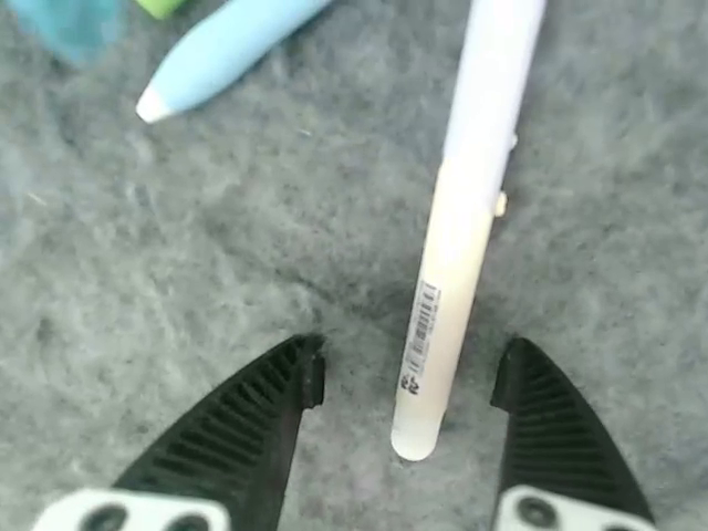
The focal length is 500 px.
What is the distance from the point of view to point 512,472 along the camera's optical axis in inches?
3.33

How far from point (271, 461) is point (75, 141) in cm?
7.8

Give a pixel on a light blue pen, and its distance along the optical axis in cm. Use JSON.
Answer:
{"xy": [222, 53], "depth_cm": 9.9}

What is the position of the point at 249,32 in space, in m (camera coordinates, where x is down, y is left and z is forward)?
(-0.045, 0.022, 0.098)

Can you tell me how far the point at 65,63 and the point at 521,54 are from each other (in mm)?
91

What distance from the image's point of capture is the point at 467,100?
9.9 cm

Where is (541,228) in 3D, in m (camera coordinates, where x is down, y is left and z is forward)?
(-0.009, -0.040, 0.113)

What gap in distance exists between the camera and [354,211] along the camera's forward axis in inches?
4.38

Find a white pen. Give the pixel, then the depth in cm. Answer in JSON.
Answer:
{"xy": [470, 188], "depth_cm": 10.3}

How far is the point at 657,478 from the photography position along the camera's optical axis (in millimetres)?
133

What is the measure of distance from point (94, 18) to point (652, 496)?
0.176 metres

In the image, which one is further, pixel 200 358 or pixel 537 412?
pixel 200 358

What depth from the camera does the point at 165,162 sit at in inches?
4.23

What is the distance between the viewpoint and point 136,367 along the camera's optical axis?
0.121 meters

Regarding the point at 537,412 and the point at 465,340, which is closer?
the point at 537,412

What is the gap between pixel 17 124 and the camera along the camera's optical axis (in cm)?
10.5

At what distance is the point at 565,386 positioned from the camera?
0.103 m

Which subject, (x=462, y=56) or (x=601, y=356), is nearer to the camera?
(x=462, y=56)

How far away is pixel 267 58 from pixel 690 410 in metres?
0.133
